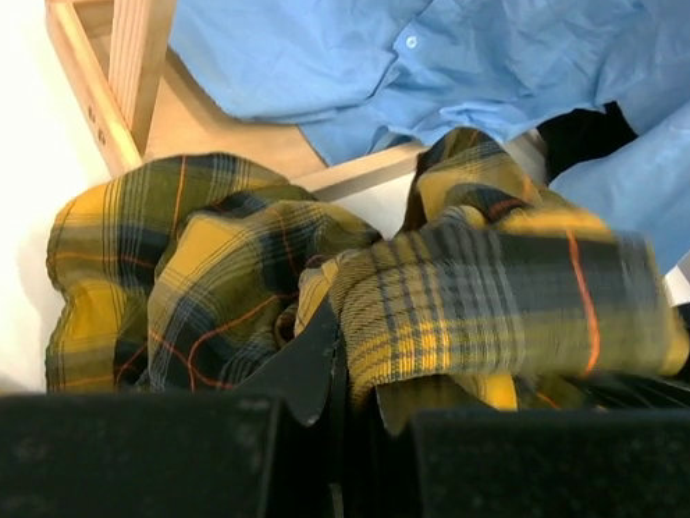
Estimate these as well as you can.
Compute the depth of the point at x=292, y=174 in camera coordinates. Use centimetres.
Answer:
51.9 centimetres
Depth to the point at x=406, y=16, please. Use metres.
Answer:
0.579 metres
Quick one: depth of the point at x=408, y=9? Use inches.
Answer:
22.6 inches
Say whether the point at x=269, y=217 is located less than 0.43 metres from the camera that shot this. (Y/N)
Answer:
Y
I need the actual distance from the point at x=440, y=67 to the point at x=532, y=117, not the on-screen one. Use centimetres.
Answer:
11.6 centimetres
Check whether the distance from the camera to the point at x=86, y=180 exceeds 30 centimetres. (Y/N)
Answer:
Y
